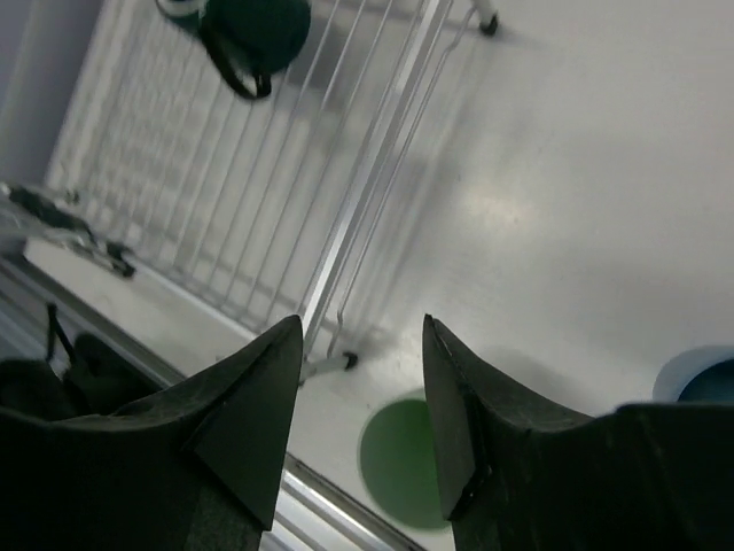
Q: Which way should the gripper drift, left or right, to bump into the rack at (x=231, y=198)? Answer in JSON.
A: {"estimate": "left"}
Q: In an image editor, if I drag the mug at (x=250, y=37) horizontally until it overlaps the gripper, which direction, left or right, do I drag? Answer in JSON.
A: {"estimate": "right"}
